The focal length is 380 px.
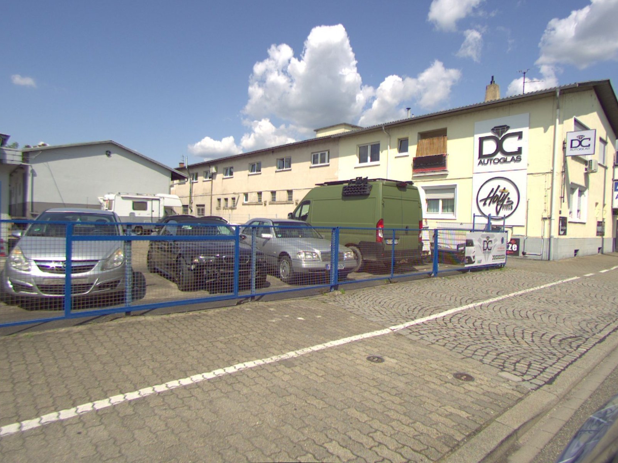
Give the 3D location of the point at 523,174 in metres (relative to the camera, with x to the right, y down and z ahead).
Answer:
(9.93, -2.53, 18.12)

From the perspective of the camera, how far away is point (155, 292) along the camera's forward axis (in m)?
6.85

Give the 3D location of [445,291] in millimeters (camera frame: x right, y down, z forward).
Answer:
(2869, 1215, 8191)

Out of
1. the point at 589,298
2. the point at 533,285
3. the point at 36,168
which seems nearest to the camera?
the point at 589,298

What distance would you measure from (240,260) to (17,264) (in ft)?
11.5

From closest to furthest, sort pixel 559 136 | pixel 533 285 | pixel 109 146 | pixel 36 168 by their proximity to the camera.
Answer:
pixel 533 285 < pixel 559 136 < pixel 36 168 < pixel 109 146

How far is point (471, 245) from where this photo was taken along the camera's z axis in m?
11.6

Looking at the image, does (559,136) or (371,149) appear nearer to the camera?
(559,136)

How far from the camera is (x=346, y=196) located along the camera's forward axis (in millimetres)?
11144

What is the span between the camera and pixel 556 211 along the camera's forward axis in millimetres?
17141

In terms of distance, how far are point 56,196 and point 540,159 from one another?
31.6 metres

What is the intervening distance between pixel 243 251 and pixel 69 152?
29.3 m

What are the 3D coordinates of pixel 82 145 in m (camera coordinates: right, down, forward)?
(-17.91, -6.53, 29.49)

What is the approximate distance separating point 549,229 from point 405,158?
8375mm

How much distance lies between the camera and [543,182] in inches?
692

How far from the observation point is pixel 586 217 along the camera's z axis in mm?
19987

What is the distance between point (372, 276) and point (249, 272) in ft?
11.6

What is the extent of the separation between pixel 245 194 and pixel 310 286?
93.7 feet

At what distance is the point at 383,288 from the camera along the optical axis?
8.30 meters

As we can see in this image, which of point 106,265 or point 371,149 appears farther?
point 371,149

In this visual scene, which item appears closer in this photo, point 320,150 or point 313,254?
point 313,254

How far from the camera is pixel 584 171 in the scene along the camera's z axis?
62.8ft

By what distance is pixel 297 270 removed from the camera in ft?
26.6
